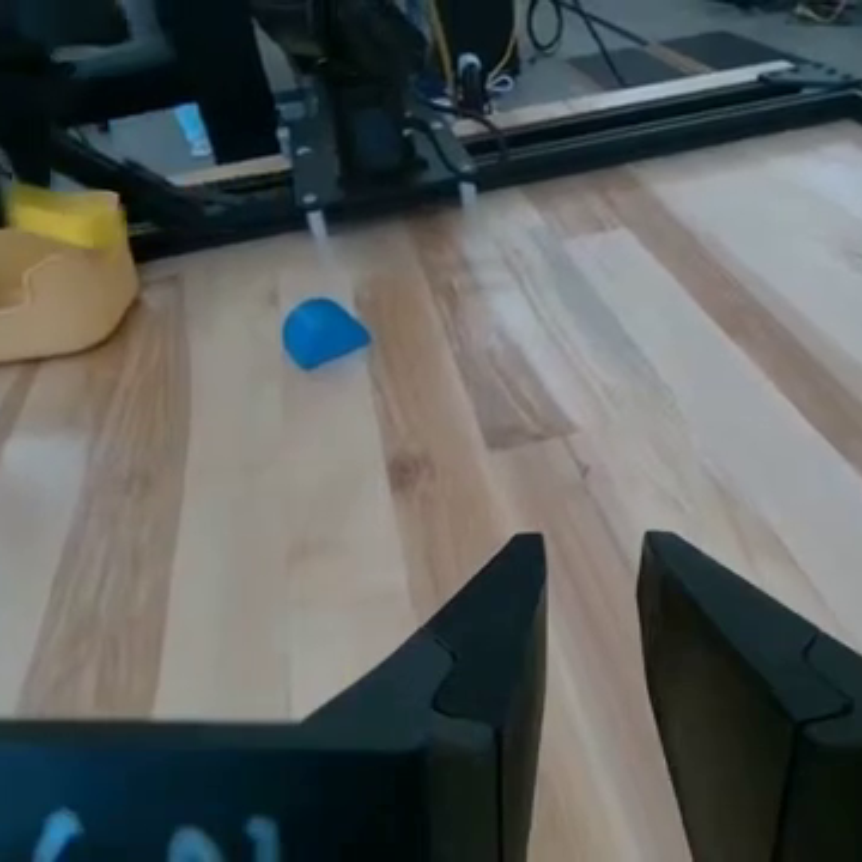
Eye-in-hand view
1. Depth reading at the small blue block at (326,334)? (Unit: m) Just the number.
0.401
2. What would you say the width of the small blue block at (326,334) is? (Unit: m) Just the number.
0.037
